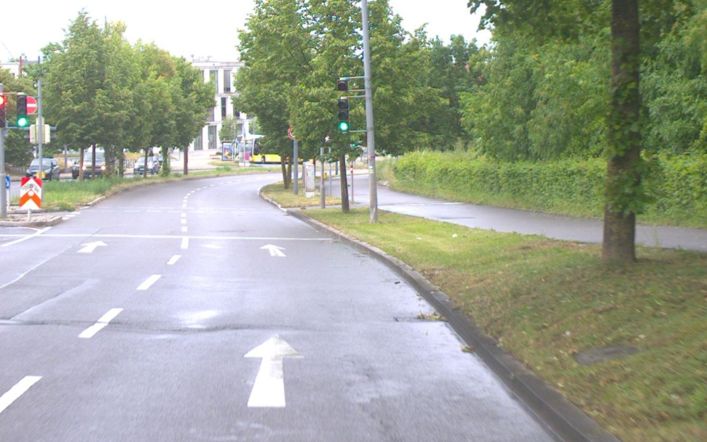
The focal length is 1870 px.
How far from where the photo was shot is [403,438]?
10719 mm

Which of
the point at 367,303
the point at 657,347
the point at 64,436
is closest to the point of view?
the point at 64,436

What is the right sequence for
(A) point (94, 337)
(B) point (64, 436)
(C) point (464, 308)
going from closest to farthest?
(B) point (64, 436) → (A) point (94, 337) → (C) point (464, 308)

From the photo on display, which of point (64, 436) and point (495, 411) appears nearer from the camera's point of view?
point (64, 436)

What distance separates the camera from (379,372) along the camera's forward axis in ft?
46.0

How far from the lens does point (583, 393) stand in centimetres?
1169

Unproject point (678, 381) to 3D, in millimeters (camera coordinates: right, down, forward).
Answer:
(1982, 971, 11479)

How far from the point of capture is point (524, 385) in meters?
12.8

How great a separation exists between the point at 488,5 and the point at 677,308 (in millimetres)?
4540

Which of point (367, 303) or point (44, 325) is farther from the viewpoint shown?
point (367, 303)

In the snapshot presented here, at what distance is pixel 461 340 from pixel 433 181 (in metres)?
60.8

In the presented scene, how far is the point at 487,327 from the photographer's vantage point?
54.1 ft

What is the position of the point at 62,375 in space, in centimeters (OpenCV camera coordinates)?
(-209, 110, 1335)

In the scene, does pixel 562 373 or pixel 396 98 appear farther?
pixel 396 98

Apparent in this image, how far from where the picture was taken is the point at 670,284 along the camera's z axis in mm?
15001

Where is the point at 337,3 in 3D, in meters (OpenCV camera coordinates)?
(-0.46, -6.13, 52.93)

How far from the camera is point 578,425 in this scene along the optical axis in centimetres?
1057

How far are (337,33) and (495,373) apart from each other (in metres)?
40.1

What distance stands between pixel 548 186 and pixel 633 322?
39.3 metres

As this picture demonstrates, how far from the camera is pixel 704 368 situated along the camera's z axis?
11.5 m

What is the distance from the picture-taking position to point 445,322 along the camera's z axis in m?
18.5

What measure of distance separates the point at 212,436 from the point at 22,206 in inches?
1440

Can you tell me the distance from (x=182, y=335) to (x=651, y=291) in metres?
4.31
